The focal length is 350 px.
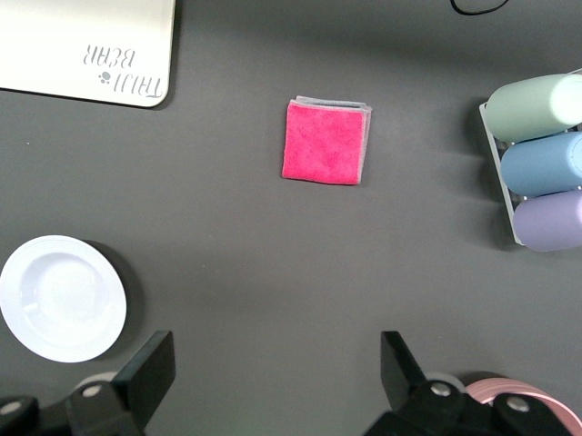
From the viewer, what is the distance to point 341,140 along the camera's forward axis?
528mm

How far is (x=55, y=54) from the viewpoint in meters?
0.55

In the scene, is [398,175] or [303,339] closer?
[398,175]

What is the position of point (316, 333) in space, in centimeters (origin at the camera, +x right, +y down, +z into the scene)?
(3.7, 19.1, 58.6)

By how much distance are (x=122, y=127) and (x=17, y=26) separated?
223 millimetres

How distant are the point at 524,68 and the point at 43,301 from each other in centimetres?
85.9

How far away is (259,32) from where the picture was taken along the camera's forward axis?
20.81 inches

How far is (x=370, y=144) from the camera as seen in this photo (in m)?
0.54

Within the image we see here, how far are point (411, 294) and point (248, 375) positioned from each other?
309mm

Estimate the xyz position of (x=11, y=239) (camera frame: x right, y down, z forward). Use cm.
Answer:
(-49.3, 3.5, 60.8)

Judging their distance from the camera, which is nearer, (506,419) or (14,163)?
(506,419)

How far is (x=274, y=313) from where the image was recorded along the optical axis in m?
0.59

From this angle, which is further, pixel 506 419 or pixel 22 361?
pixel 22 361

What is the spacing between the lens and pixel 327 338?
1.922 ft

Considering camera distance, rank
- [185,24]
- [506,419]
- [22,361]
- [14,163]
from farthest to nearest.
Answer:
1. [22,361]
2. [14,163]
3. [185,24]
4. [506,419]

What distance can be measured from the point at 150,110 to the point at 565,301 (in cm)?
72.2

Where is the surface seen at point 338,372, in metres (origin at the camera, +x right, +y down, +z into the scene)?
(0.076, 0.260, 0.593)

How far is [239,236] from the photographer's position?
57.4 centimetres

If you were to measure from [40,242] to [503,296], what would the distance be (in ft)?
2.48

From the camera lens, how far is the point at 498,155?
51.5cm

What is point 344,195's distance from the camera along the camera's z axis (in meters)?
0.55

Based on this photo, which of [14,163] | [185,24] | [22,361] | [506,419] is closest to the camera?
[506,419]

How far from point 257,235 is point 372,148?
226 mm
